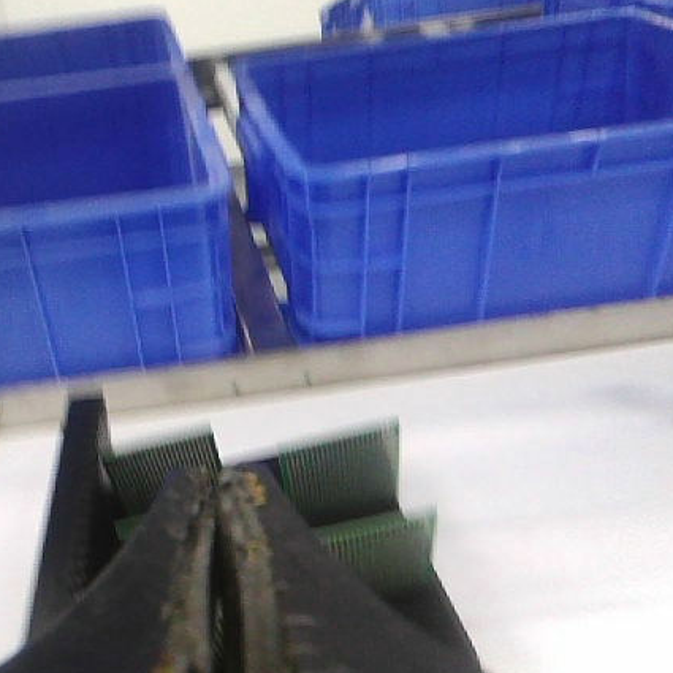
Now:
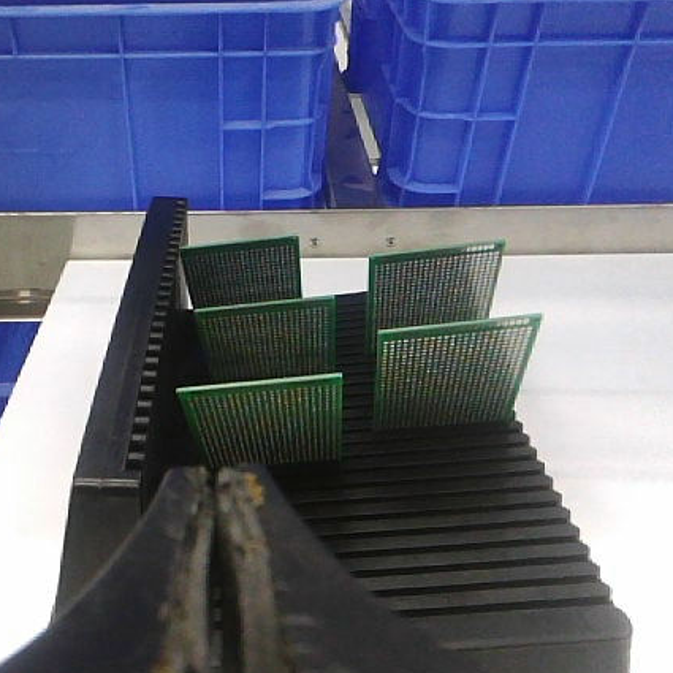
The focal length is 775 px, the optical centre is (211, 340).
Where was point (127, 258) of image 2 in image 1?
[54, 422]
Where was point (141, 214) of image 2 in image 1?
[65, 385]
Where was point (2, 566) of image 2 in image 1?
out of view
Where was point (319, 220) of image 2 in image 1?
[236, 370]
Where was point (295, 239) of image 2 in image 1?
[210, 439]
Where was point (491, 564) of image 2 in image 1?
out of view
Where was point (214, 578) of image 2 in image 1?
on the gripper
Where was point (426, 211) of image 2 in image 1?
[335, 348]
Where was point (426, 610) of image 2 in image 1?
out of view
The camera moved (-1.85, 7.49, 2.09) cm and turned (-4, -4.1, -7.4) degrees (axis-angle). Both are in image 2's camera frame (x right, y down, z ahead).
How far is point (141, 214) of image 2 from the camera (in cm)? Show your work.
In image 1: (65, 385)
Lens distortion: small
Corrected for the turn = (65, 385) rotated by (4, 4.1, 7.4) degrees = (121, 315)
Parallax in y = 315 - 214 = 101 px
Pixels from centre = 315 - 340 = -25 px
Depth = (focal length * move down - pixels from centre * move ahead) / parallax = (775 * 7.49 - (-25) * 2.09) / 101 = (5804.75 - (-52.25)) / 101 = 5857 / 101 = 58.0 cm
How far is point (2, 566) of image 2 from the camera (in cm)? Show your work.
In image 1: out of view, so can't triangulate
Depth ~ 33.2 cm
